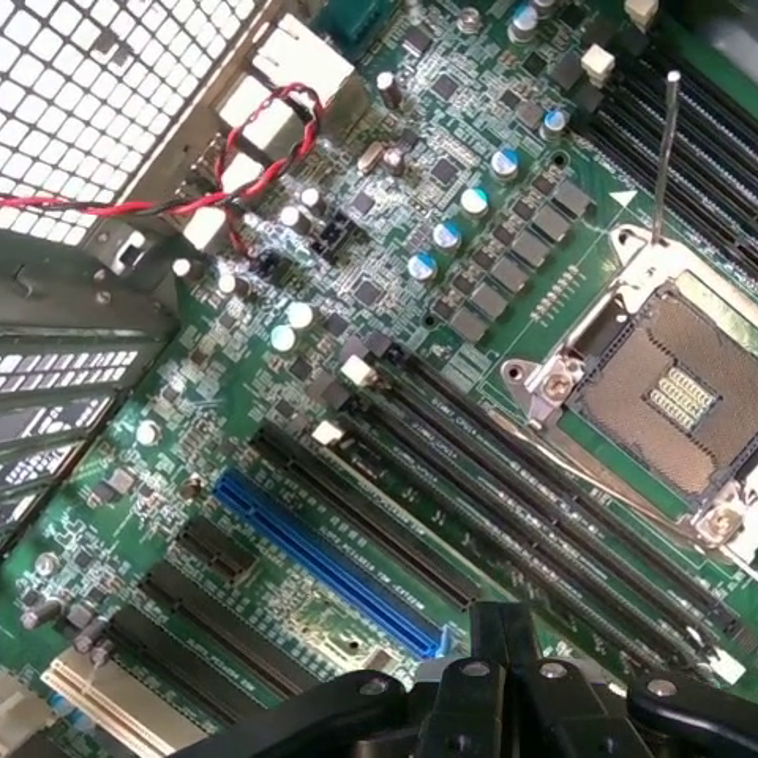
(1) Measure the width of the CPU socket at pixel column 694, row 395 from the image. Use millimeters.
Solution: 59 mm
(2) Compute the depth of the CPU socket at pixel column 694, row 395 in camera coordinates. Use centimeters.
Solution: 20.5 cm
